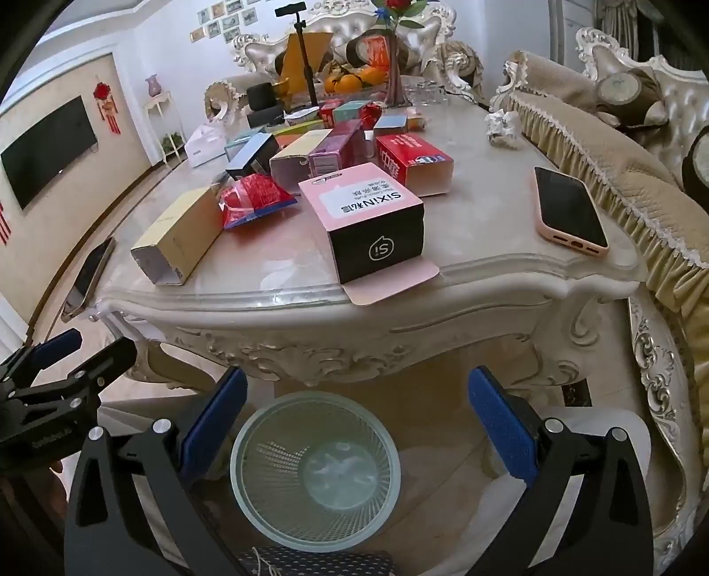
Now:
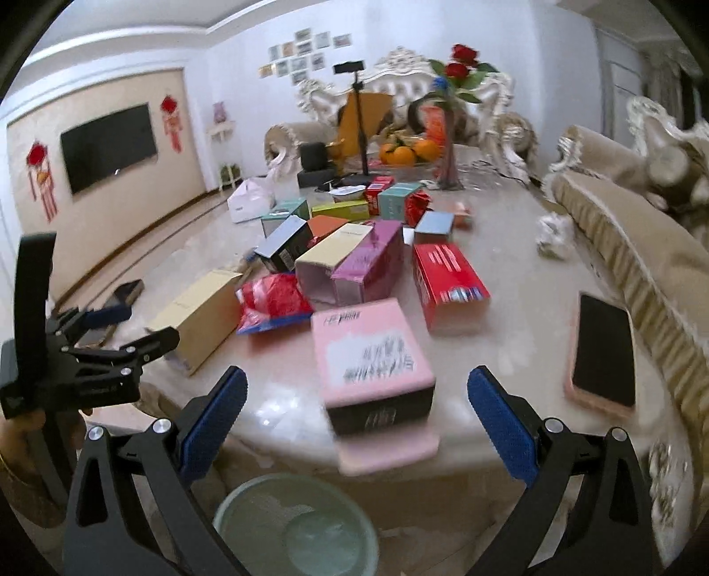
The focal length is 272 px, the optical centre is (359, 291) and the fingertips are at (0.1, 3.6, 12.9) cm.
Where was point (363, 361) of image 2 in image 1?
[355, 199]
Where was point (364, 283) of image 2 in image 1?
[340, 155]
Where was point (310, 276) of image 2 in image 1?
[285, 171]
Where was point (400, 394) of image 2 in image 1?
[396, 210]
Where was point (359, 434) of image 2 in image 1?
[364, 278]
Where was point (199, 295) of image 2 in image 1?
[181, 206]
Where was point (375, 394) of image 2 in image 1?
[373, 214]
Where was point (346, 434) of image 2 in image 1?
[351, 281]
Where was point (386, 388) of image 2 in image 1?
[380, 213]
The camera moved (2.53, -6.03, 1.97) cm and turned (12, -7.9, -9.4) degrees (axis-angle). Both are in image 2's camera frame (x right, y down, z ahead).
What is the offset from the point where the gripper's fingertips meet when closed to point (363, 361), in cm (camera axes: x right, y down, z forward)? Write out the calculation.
In image 1: (355, 199)
Lens distortion: small
Corrected for the turn = (355, 199) rotated by (-12, 7.9, 9.4) degrees = (402, 262)
Parallax in y = 262 - 361 = -99 px
Pixels from centre = 262 - 291 = -29 px
Depth = (focal length × move down - pixels from centre × move ahead) / parallax = (272 × (-6.03) - (-29) × 1.97) / (-99) = (-1640.16 - (-57.13)) / (-99) = -1583.03 / (-99) = 16.0 cm
Right of the camera = (x - centre x) × depth / focal length = (363 - 359) × 16.0 / 272 = 0.2 cm
Down from the camera = (y - centre y) × depth / focal length = (361 - 291) × 16.0 / 272 = 4.1 cm
Offset = (right, down, depth) - fingertips = (0.2, 4.1, 16.0) - (0.1, 3.6, 12.9) = (0.1, 0.5, 3.1) cm
If I closed now, would that point be between the fingertips? no
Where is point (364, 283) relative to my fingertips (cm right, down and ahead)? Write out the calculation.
In image 1: (340, 155)
Lens distortion: too large to triangulate
Depth by eye ≈ 20.4 cm
Right of the camera = (x - centre x) × depth / focal length = (364 - 359) × 20.4 / 272 = 0.4 cm
Down from the camera = (y - centre y) × depth / focal length = (283 - 291) × 20.4 / 272 = -0.6 cm
Offset = (right, down, depth) - fingertips = (0.4, -0.6, 20.4) - (0.1, 3.6, 12.9) = (0.3, -4.2, 7.5) cm
If I closed now, would that point be between the fingertips? no
